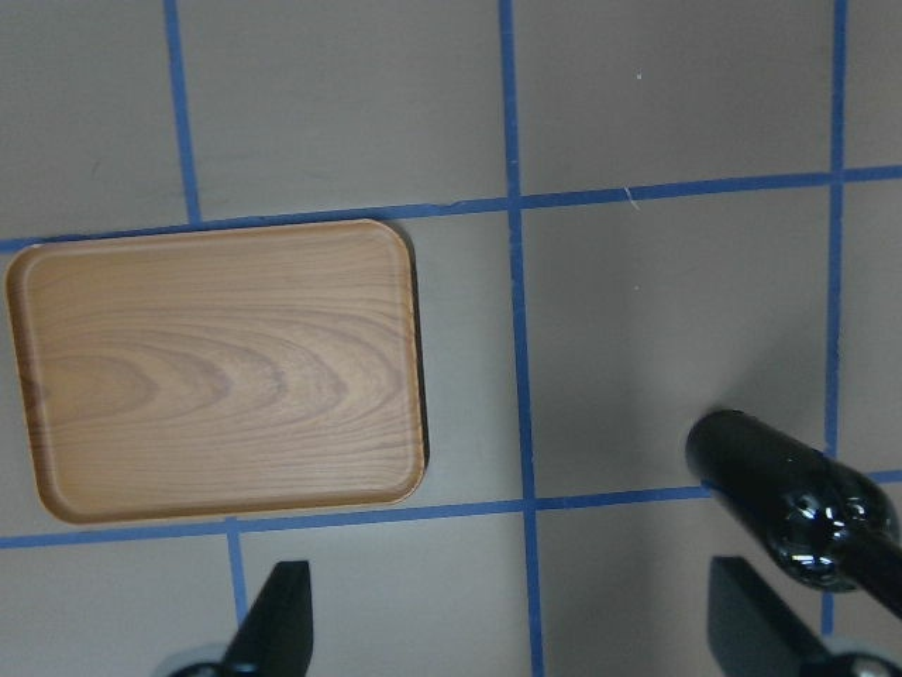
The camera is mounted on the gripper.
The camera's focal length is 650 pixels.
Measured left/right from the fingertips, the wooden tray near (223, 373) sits 197 millimeters left.
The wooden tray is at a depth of 515 millimeters.
